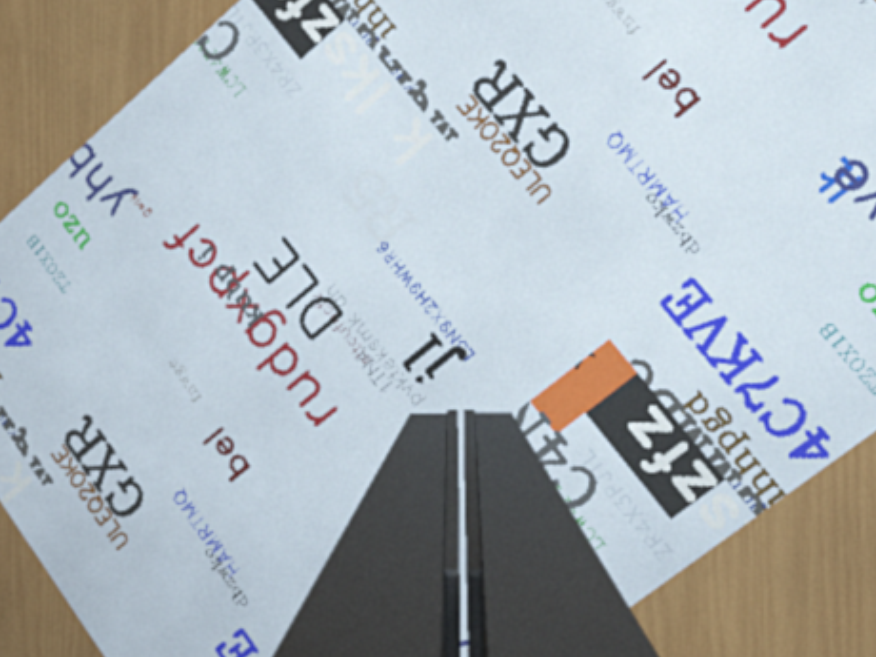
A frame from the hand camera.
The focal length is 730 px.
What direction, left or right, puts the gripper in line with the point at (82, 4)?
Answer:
left
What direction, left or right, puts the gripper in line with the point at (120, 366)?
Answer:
left
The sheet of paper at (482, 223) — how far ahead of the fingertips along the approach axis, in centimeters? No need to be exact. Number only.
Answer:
10
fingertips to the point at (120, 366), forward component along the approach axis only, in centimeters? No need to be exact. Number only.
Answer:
10
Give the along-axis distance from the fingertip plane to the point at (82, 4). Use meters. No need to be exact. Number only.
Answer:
0.14
